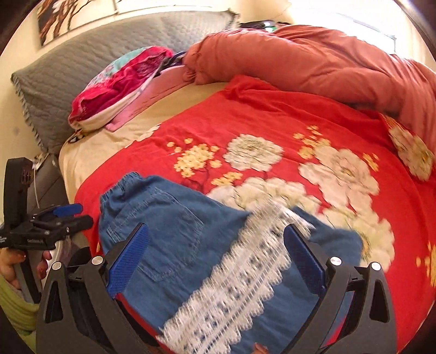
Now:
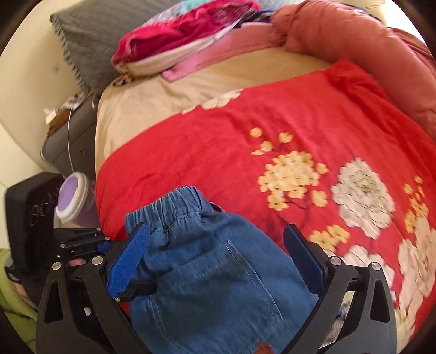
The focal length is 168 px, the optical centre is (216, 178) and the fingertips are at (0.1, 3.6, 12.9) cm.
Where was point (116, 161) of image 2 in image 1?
[86, 185]
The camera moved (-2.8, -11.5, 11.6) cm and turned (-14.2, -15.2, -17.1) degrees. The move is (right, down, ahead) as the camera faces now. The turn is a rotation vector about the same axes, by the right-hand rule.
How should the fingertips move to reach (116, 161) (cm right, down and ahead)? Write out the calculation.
Same point in image 1: (86, 185)
Lens distortion: too large to triangulate
Estimated depth ~ 24.5 cm
Right of the camera ~ -16.9 cm
Down from the camera ~ -2.9 cm
Offset = (right, down, depth) - fingertips = (-16.9, -2.9, 24.5) - (0.1, 3.6, 12.9) = (-17.0, -6.5, 11.6) cm
Between the fingers? no
